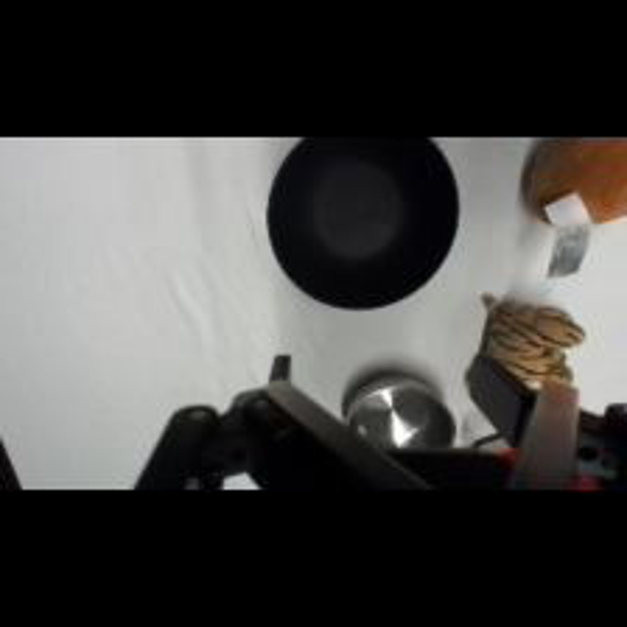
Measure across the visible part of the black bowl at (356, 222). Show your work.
True size ≈ 17.7 cm
Opposite edges: (270, 223), (457, 223)
Apparent size = 457 − 270 = 187 px
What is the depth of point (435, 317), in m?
0.405
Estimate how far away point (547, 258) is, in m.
0.374
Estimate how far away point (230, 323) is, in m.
0.424
